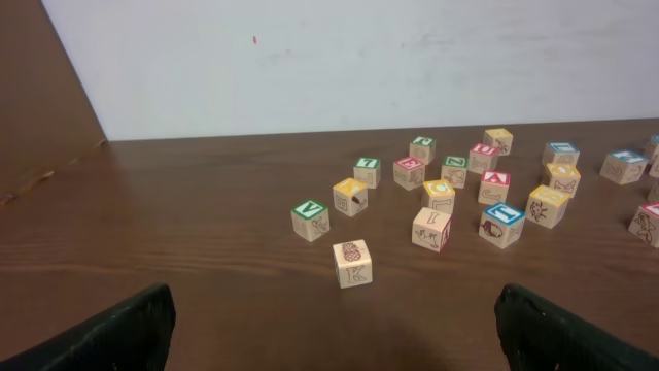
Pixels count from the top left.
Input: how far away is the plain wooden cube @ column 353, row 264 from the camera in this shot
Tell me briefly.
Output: About 291 millimetres from the camera.
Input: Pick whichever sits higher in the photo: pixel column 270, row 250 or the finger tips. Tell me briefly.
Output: Pixel column 270, row 250 is higher in the photo.
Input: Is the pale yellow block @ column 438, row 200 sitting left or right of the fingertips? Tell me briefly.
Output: Right, judging by the image.
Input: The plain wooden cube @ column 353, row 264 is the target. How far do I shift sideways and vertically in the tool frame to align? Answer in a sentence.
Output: It's 19 millimetres to the right and 117 millimetres down in the gripper's frame.
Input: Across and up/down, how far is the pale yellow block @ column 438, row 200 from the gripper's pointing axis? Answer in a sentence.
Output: The in-plane displacement from the gripper axis to the pale yellow block @ column 438, row 200 amounts to 117 millimetres to the right and 104 millimetres down.
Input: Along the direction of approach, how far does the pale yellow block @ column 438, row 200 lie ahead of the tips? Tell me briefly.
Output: Approx. 253 millimetres.
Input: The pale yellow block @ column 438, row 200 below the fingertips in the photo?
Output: No.
